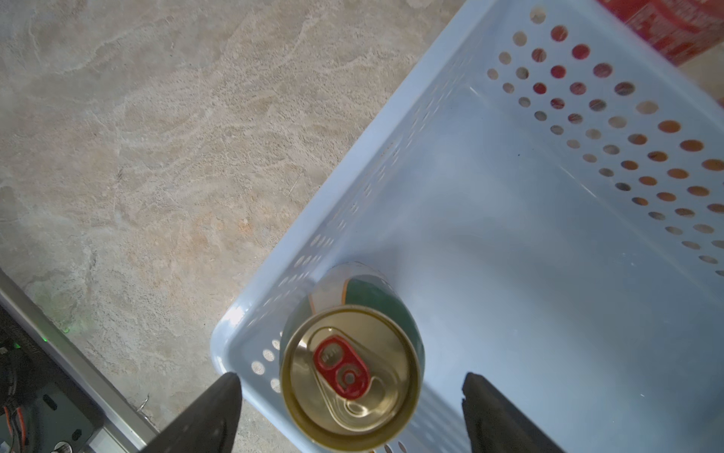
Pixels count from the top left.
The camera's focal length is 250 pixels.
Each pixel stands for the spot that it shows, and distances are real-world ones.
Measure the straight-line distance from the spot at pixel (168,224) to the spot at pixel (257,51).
I'd say 16.2 cm.
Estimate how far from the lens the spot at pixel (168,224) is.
Maybe 22.6 cm.
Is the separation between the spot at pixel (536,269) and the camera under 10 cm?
no
